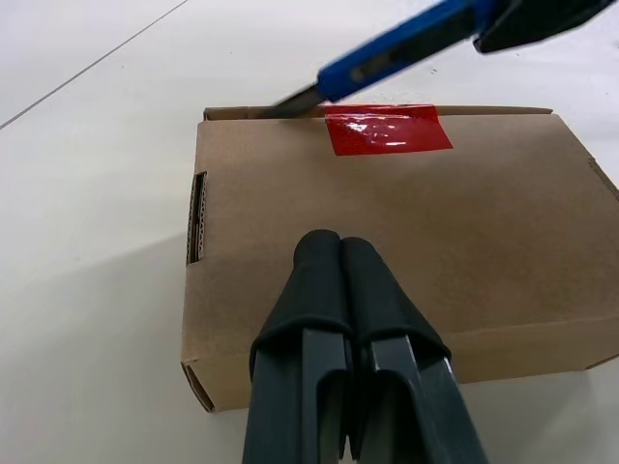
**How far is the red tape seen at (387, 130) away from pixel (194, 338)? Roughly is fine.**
Approximately 10 centimeters

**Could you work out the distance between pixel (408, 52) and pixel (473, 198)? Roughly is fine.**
Approximately 5 centimeters

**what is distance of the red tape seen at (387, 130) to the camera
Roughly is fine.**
Approximately 14 centimeters

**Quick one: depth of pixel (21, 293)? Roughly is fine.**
Approximately 17 centimeters

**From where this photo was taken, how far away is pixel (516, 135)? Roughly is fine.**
Approximately 15 centimeters

